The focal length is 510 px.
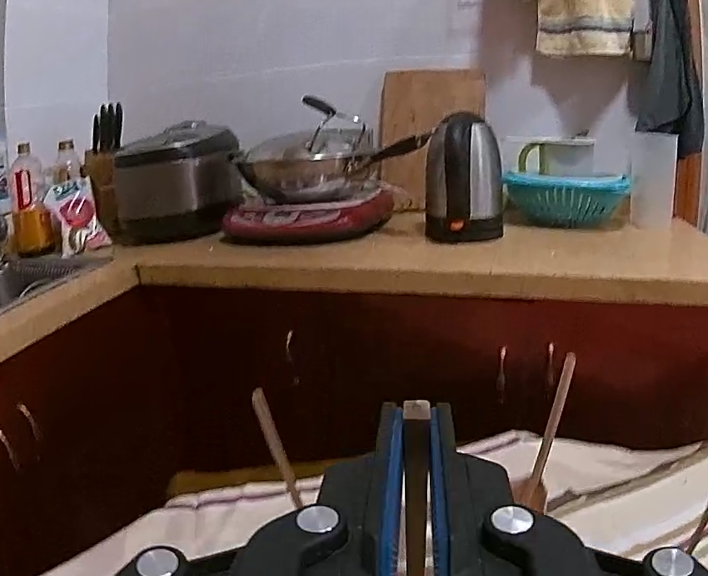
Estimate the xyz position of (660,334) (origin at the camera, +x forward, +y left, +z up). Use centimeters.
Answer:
(70.0, -47.7, -7.3)

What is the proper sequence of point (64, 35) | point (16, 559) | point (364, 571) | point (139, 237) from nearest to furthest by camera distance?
1. point (364, 571)
2. point (16, 559)
3. point (139, 237)
4. point (64, 35)

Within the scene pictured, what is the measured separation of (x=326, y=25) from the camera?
1250 mm

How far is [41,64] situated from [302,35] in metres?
0.792

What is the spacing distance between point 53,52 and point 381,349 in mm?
1325

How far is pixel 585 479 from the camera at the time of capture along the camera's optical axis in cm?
56.4

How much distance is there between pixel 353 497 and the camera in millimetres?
88

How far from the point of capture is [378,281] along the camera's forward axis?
2.607ft

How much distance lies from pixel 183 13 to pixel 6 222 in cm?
80.9

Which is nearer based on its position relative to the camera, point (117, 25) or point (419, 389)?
point (419, 389)

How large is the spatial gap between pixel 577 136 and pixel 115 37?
58.12 inches

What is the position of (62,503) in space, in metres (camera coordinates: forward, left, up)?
(0.705, 0.501, -0.353)

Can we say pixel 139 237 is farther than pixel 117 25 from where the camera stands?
No

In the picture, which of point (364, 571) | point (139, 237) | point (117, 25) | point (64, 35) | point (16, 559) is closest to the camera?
point (364, 571)

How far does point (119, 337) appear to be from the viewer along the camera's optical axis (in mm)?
892

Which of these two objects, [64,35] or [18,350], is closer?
[18,350]

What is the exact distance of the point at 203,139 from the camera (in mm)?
1057

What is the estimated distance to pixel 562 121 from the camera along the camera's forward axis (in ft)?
3.777

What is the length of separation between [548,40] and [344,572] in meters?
1.247

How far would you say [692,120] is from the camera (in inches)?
37.24

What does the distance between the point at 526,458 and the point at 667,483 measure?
191 millimetres

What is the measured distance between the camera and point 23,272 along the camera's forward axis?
3.094ft

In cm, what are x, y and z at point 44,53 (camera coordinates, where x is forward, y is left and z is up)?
(120.8, 94.3, 68.4)
